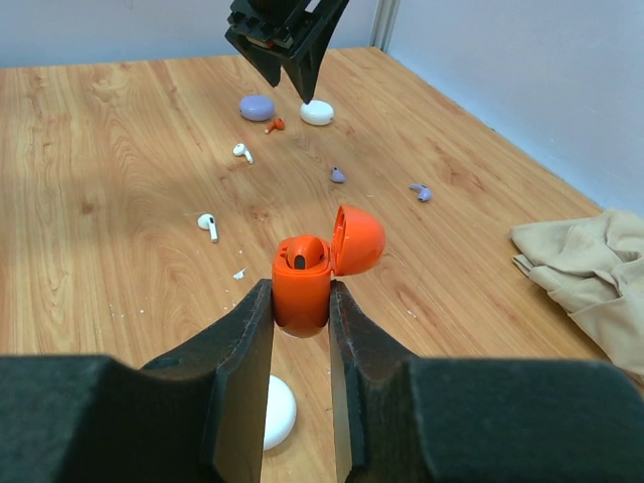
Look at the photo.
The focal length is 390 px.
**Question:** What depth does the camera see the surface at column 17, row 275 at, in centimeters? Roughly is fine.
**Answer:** I'd estimate 32 cm.

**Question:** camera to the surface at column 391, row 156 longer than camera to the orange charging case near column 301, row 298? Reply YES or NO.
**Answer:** YES

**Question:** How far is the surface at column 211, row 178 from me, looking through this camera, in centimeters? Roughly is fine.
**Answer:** 45 cm from the camera.

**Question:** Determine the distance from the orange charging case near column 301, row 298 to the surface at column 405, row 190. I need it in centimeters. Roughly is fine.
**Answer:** 38 cm

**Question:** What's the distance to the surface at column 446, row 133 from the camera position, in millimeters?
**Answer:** Roughly 605 mm.

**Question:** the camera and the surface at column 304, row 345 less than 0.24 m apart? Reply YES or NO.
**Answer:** NO

